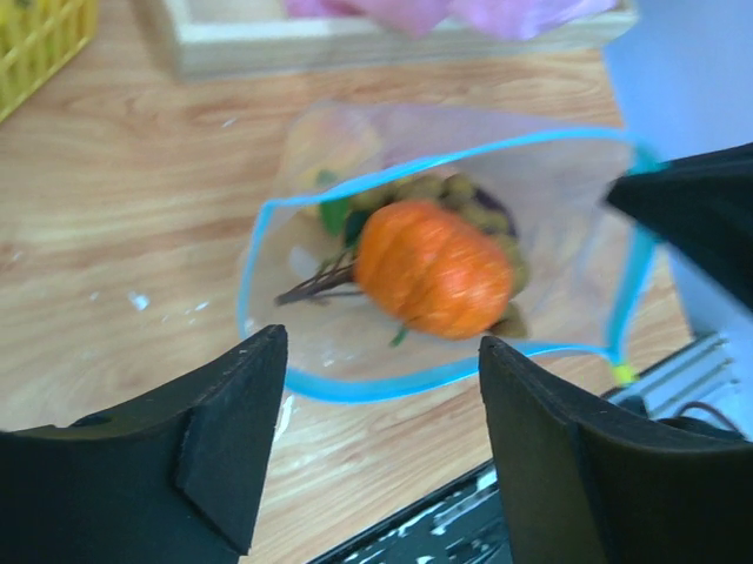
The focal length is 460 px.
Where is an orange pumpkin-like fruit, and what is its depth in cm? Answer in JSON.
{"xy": [430, 269], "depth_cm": 19.9}
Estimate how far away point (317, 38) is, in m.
0.367
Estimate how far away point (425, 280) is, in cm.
20.0
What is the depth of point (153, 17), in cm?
35.7
